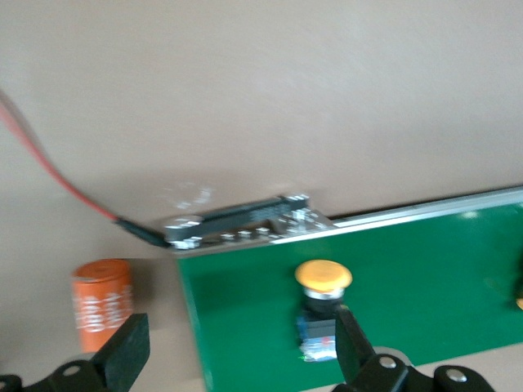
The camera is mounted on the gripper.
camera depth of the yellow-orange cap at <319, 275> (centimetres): 26
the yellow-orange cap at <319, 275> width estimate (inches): 1
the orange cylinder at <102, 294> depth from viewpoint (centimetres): 28
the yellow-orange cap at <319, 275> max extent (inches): 2
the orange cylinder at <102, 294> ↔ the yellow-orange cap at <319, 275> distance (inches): 7
